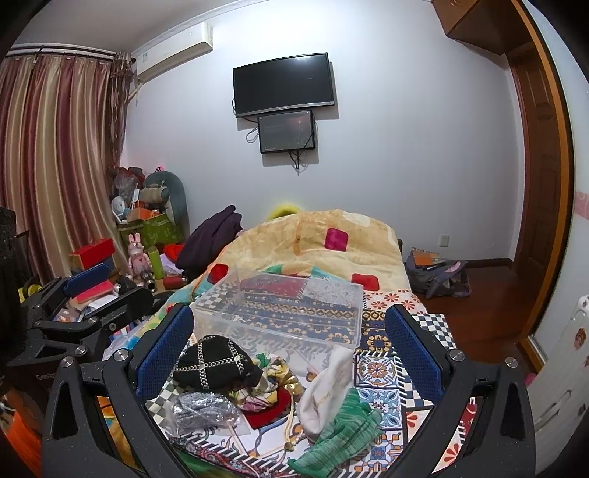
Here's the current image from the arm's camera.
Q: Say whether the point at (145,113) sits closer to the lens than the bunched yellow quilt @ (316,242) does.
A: No
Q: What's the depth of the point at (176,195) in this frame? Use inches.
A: ~69.2 in
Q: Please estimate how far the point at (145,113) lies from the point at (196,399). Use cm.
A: ~244.9 cm
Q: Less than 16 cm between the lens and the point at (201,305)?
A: No
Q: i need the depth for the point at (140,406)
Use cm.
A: ~4.1 cm
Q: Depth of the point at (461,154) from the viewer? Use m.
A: ~1.279 m
